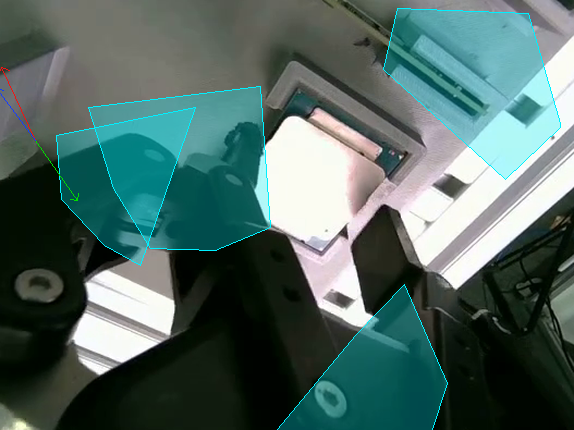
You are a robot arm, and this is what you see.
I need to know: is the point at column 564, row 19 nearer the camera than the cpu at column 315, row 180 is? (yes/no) Yes
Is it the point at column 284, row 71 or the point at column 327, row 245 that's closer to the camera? point at column 284, row 71
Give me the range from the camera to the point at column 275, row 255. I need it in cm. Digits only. 9.1
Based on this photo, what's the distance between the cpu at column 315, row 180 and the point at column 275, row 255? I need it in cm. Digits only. 7.1
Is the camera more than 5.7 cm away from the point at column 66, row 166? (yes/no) Yes
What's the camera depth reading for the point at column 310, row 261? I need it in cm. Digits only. 20.1
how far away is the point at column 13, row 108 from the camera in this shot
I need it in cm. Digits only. 14.1
